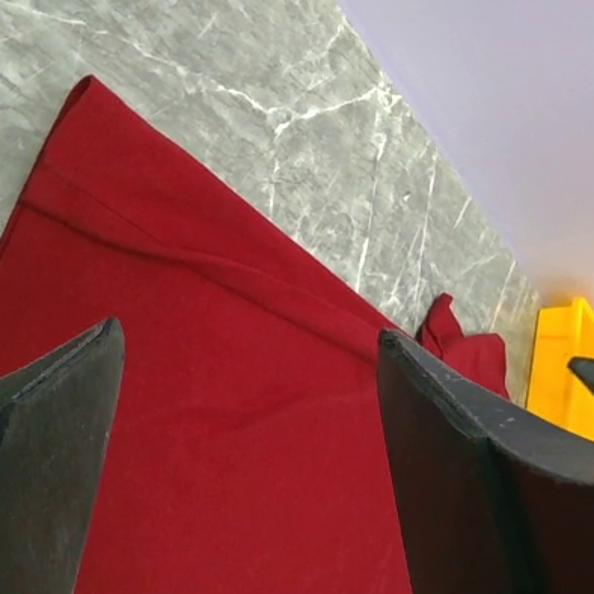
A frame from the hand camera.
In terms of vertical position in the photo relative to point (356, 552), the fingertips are further up.
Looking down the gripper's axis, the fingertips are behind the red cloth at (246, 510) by 2.0 in.
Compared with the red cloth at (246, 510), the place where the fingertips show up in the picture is higher.
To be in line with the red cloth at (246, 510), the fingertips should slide 0.5 in left.
